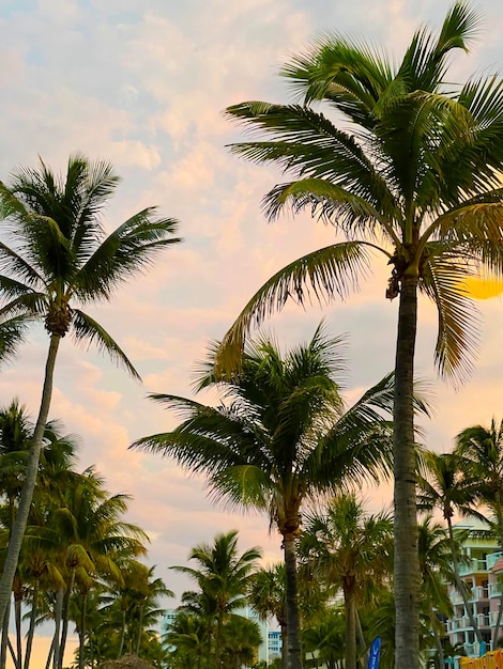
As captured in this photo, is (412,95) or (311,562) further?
(311,562)

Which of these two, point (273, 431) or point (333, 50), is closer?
point (333, 50)

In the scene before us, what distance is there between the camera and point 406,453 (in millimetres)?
10555

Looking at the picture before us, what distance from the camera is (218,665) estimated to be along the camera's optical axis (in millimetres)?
51844

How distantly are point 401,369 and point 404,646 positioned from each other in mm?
3254

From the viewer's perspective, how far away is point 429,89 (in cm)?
1176

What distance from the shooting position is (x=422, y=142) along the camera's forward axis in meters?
11.3

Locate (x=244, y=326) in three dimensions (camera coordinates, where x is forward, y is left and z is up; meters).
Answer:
(11.77, 0.09, 0.11)

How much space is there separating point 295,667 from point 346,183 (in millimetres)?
10971

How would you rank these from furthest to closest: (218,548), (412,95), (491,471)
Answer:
(218,548) > (491,471) > (412,95)

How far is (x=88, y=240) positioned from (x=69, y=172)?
5.33 feet

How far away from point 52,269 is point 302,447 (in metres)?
6.88

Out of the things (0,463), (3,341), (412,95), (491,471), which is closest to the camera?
(412,95)

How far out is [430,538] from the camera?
1849 inches

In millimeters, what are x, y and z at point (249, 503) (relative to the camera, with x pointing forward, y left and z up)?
(17438, 31, -3300)

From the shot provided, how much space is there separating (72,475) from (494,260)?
22047mm

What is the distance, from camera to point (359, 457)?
17969 mm

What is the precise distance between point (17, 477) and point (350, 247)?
22.0 meters

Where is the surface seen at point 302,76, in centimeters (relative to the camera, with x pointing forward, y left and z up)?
(1134, -64, 327)

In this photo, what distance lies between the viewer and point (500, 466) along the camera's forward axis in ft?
132

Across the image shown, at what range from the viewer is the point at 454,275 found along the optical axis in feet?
40.4

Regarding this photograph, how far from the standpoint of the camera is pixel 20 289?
20609mm

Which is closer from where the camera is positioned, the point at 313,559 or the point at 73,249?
the point at 73,249
